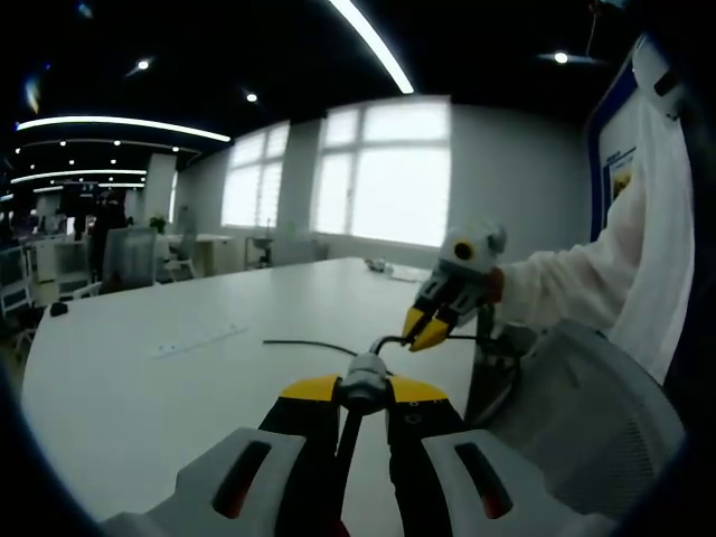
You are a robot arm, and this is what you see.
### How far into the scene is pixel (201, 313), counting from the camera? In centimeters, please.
Roughly 61.6 cm.

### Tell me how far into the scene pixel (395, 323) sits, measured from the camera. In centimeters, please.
Depth: 74.8 cm.

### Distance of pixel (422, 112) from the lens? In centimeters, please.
Around 208.0 cm.

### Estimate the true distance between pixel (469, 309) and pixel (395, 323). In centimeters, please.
The distance is about 50.1 cm.

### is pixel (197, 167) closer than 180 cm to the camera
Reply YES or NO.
NO

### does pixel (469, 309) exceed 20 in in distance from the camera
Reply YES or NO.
NO

